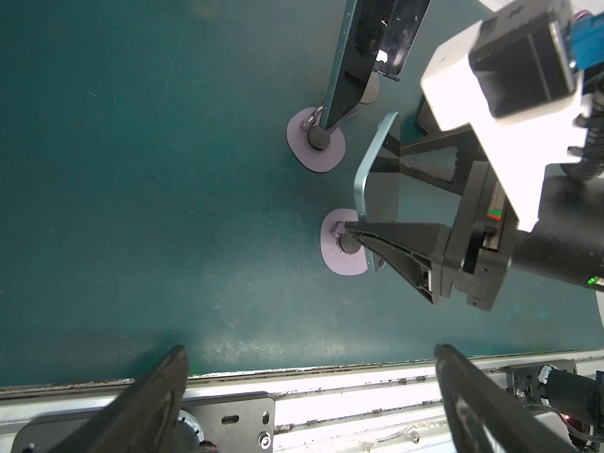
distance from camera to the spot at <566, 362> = 464 mm
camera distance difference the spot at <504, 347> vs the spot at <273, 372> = 138 mm
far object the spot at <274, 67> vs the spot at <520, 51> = the spot at <274, 67>
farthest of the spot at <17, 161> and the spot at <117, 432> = the spot at <17, 161>
